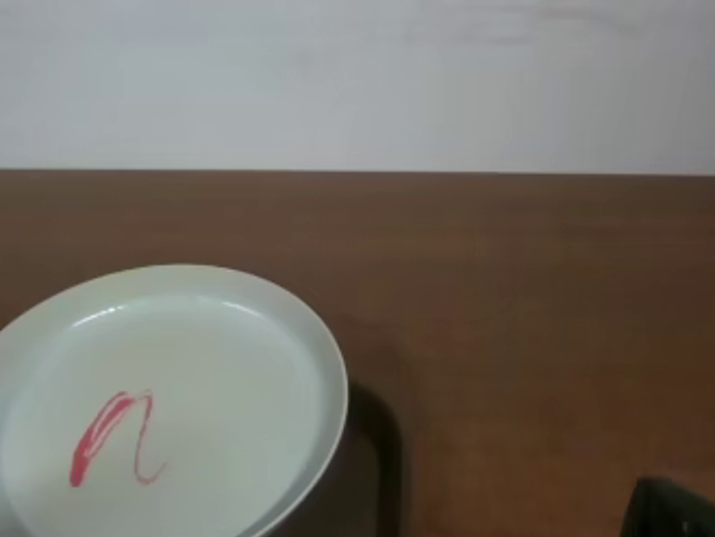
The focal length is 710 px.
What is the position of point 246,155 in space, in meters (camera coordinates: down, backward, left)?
(-0.106, -0.649, 0.105)

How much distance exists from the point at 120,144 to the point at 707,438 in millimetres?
524

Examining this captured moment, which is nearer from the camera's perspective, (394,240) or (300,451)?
(300,451)

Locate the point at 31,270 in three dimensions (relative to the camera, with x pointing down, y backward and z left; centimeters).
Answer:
(0.2, -49.8, 24.1)

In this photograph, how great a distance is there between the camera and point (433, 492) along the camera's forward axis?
328mm

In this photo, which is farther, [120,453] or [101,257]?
[101,257]

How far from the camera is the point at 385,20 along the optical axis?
58.7 cm

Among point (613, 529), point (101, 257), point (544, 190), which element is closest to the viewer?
point (613, 529)

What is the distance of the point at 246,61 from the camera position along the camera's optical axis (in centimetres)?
60.5

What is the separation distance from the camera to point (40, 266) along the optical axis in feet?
1.655

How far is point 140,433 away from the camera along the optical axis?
1.127 feet

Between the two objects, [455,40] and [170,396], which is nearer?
[170,396]

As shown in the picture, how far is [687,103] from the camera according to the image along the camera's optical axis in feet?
2.009

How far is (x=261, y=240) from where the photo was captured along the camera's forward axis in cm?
54.0

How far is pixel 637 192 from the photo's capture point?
2.009ft

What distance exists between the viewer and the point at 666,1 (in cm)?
57.1

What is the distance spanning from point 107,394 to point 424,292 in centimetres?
21.5

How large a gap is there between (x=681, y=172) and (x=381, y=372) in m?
0.388

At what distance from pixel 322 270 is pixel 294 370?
14.2 centimetres

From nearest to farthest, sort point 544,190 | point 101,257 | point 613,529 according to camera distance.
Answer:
1. point 613,529
2. point 101,257
3. point 544,190

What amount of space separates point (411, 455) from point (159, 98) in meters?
0.422

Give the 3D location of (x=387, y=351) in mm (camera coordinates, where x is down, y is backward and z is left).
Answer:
(48, -420, -17)

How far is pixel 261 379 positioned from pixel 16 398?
127mm
